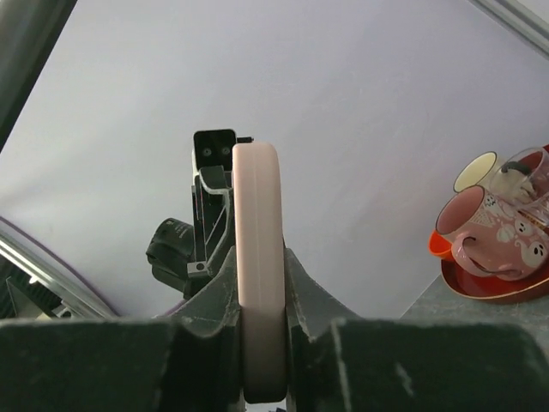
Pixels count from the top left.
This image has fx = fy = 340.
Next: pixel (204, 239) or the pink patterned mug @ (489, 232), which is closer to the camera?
Pixel (204, 239)
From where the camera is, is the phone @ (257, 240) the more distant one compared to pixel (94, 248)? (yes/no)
No
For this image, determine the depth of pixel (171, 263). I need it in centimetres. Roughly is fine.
About 34 cm
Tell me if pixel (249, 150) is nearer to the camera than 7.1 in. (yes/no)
Yes
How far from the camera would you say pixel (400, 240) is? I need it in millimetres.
About 712 mm
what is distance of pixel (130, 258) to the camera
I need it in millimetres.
About 782 mm
